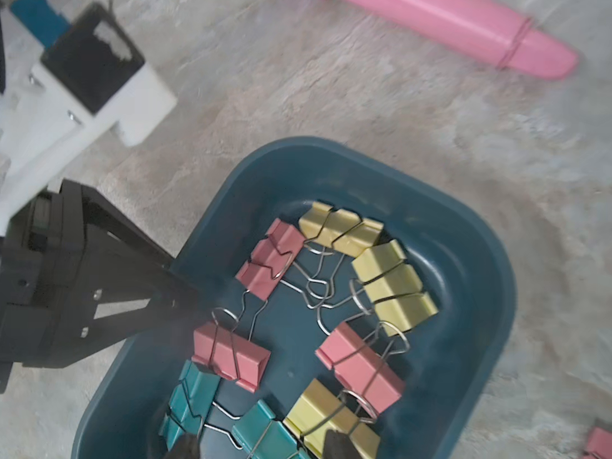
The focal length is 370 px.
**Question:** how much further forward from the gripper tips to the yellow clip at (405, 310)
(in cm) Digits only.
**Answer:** 11.6

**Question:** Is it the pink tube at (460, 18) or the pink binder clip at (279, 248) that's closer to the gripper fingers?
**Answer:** pink binder clip

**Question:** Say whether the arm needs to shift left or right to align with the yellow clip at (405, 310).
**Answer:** right

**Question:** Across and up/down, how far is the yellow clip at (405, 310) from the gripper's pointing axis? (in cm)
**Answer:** right: 8.3, down: 4.7

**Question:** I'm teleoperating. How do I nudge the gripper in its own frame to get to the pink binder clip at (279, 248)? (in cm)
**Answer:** right: 1.0, down: 3.2, forward: 16.0

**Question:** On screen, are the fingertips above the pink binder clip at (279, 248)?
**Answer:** no

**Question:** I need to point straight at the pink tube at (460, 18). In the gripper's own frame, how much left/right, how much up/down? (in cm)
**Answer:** right: 13.4, up: 9.8

